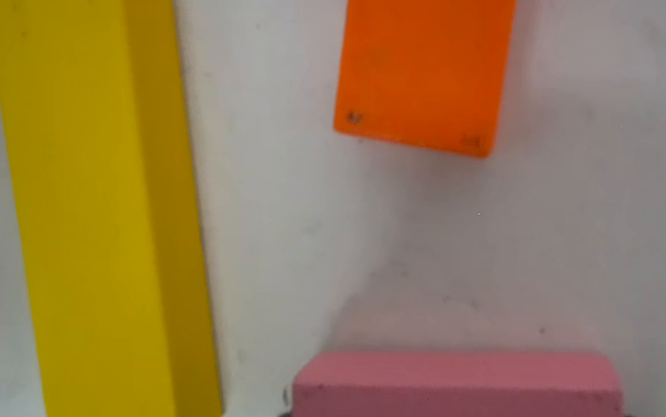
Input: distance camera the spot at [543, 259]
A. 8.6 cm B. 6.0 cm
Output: A
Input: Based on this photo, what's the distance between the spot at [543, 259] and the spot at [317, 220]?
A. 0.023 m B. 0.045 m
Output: B
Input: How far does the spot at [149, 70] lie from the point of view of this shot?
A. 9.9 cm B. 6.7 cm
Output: A
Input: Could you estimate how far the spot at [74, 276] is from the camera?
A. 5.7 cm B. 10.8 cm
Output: B
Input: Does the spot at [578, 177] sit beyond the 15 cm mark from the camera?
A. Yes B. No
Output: B
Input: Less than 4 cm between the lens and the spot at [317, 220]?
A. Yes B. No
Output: B
